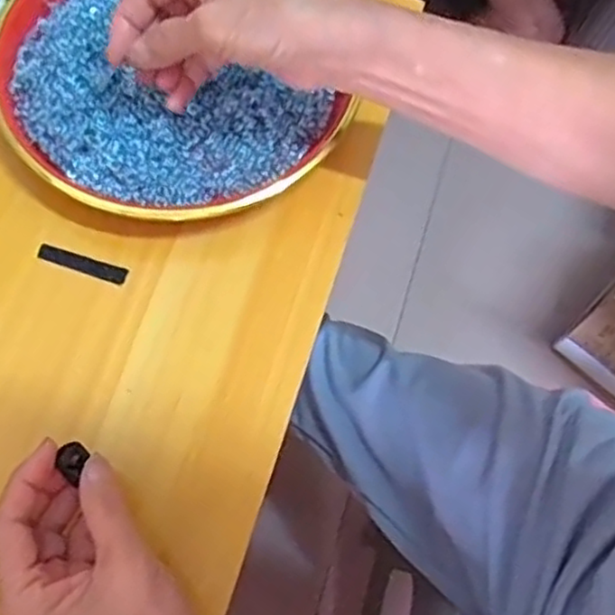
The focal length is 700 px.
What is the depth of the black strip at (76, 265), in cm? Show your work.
Edges: (37, 251), (126, 278)
True size ≈ 5.3 cm
Apparent size = sqrt((126 - 37)^2 + (278 - 251)^2) = 93 px
Depth = focal length * true size / apparent size = 700 * 5.3 / 93 = 39.9 cm
